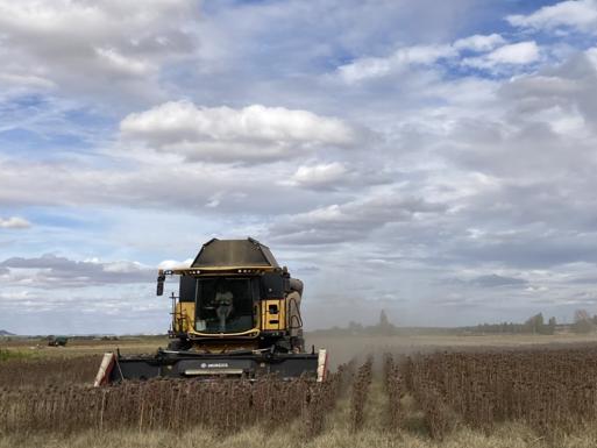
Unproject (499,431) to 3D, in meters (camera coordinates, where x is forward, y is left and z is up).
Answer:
(12.55, -3.38, -3.48)

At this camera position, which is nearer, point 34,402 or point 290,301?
point 34,402

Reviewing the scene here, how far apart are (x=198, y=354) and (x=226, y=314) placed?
1.52 meters

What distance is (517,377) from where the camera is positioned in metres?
16.2

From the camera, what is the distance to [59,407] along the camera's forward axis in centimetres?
1338

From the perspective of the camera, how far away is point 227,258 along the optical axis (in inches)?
744

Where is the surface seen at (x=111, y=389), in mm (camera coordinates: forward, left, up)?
(13796, 3460, -3055)

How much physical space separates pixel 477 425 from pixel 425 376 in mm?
6657

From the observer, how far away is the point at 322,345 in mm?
39127

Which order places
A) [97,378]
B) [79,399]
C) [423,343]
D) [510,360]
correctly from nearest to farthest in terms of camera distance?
[79,399]
[97,378]
[510,360]
[423,343]

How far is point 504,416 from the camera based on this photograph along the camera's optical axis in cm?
1377

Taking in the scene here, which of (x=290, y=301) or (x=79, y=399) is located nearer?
(x=79, y=399)

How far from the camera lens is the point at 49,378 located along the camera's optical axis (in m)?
27.7

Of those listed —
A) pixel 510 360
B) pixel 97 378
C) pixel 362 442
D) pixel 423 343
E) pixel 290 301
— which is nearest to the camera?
pixel 362 442

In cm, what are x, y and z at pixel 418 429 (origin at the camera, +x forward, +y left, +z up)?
(1341, -215, -370)

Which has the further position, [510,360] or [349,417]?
[510,360]

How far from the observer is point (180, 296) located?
18.8 m

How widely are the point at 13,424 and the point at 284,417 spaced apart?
4859mm

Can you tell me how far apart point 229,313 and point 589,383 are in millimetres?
8257

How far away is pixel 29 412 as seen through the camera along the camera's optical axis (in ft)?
44.1

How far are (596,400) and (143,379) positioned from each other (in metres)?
9.17

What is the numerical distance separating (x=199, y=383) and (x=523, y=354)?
2093 cm

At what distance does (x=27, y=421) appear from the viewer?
1332 cm
